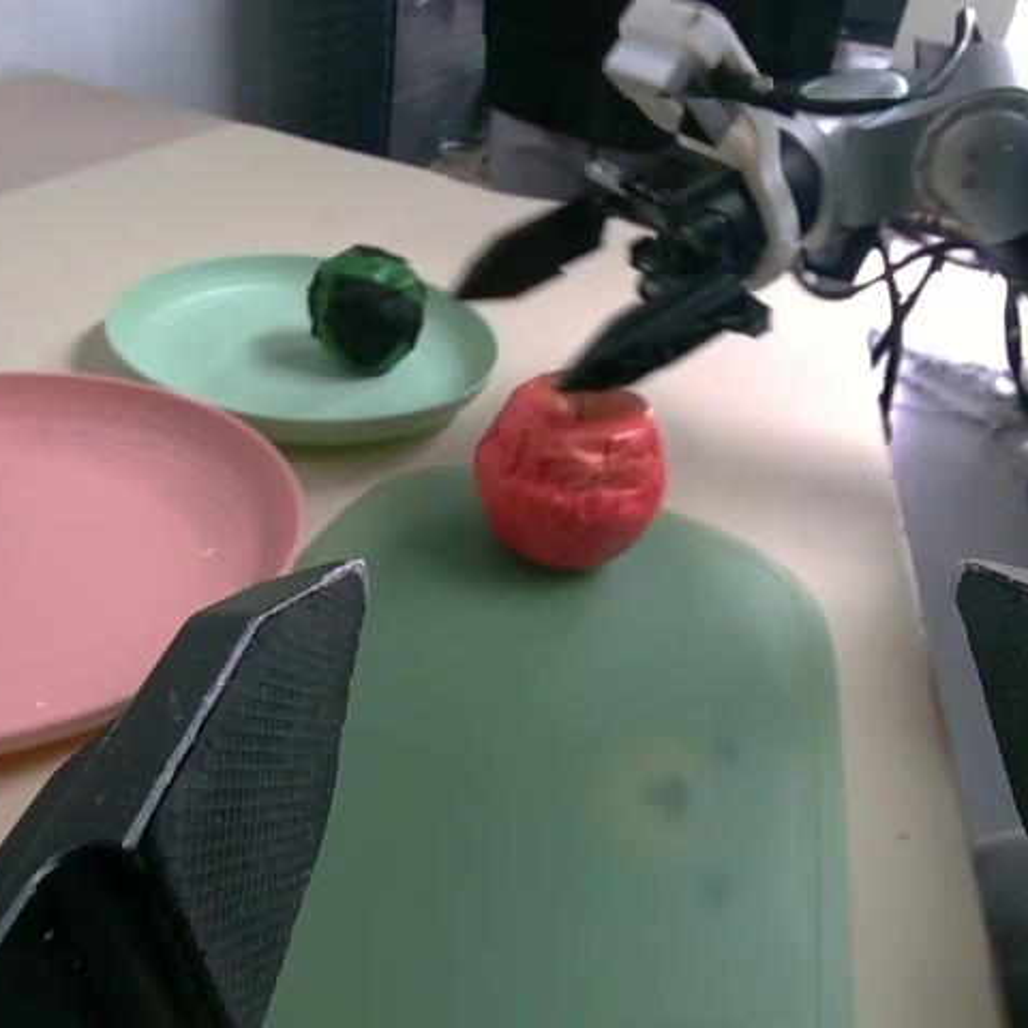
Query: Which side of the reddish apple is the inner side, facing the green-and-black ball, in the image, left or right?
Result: Left.
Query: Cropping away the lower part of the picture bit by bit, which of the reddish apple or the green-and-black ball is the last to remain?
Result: The green-and-black ball.
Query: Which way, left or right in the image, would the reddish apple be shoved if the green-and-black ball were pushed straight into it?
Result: Right.
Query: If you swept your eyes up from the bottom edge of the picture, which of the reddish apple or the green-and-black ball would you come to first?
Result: The reddish apple.
